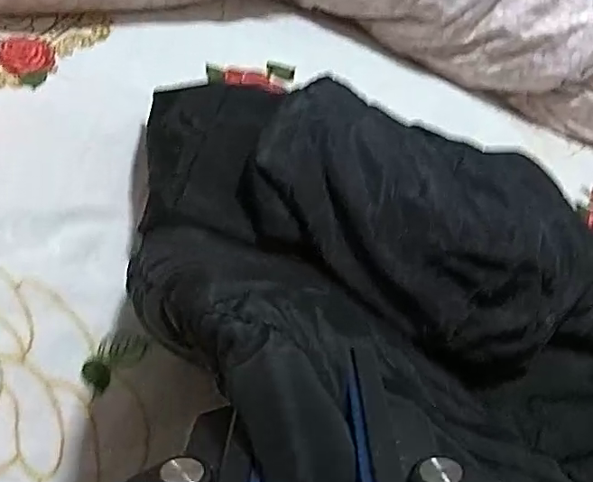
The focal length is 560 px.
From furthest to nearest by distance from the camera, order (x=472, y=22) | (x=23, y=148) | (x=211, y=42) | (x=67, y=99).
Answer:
1. (x=472, y=22)
2. (x=211, y=42)
3. (x=67, y=99)
4. (x=23, y=148)

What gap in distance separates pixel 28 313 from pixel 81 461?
0.096m

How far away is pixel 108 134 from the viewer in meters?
0.437

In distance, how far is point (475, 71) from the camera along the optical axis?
0.763 metres

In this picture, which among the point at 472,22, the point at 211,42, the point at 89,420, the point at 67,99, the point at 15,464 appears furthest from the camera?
the point at 472,22

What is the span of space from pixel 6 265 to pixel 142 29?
1.115 ft

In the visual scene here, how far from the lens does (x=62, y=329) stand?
1.011ft

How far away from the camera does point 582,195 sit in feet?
2.393

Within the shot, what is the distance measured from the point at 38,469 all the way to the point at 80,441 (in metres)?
0.030

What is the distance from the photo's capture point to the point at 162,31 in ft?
1.863

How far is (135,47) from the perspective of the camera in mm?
529

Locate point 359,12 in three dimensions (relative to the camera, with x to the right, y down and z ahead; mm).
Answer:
(88, -321, 729)

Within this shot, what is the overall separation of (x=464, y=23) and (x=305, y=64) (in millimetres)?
256

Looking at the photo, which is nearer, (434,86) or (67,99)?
(67,99)

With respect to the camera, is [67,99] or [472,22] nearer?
[67,99]

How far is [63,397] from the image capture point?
28.2cm

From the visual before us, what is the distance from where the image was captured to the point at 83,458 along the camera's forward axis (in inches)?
10.43

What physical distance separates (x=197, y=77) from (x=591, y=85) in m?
0.631

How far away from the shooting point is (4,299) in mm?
301

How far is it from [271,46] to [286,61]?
0.102 ft

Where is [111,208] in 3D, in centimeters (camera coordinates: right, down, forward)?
(-13.4, -2.2, 38.6)

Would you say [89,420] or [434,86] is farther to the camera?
[434,86]

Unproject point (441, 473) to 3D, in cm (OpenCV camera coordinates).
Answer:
(2.2, 3.6, 7.8)
